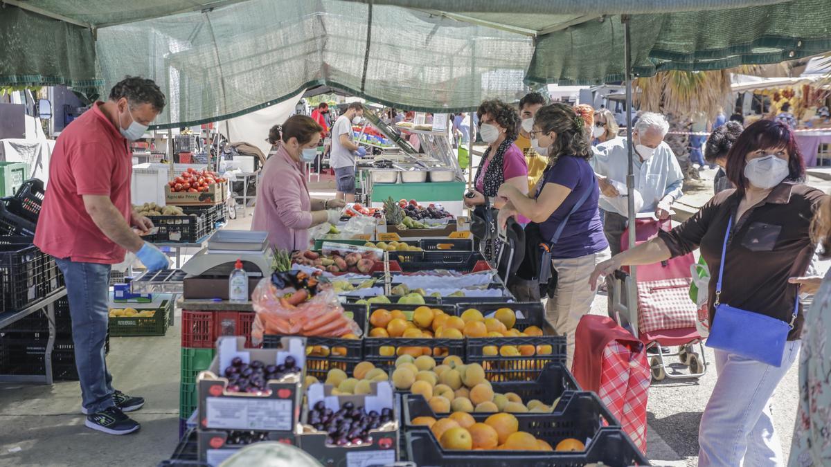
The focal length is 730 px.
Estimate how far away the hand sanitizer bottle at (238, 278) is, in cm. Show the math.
Edges: (238, 258), (238, 303)
Actual span ≈ 24.3 cm
Apparent span = 303 - 258 = 45 px
Distance from the camera = focal length · actual span / apparent span = 730 · 24.3 / 45 = 394.2 cm
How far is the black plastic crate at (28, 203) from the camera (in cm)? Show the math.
Edges: (37, 178), (27, 219)
Actual span ≈ 32.7 cm
Apparent span = √((37 - 27)² + (219 - 178)²) = 42 px
Distance from the camera = focal length · actual span / apparent span = 730 · 32.7 / 42 = 568.4 cm
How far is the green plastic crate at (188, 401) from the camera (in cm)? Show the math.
Edges: (187, 383), (186, 419)
Actual span ≈ 21.1 cm
Apparent span = √((187 - 186)² + (419 - 383)²) = 36 px
Distance from the camera = focal length · actual span / apparent span = 730 · 21.1 / 36 = 427.9 cm
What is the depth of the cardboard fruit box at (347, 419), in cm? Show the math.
Edges: (295, 439), (399, 439)
Actual span ≈ 28.0 cm
Apparent span = 399 - 295 = 104 px
Distance from the camera = focal length · actual span / apparent span = 730 · 28.0 / 104 = 196.5 cm
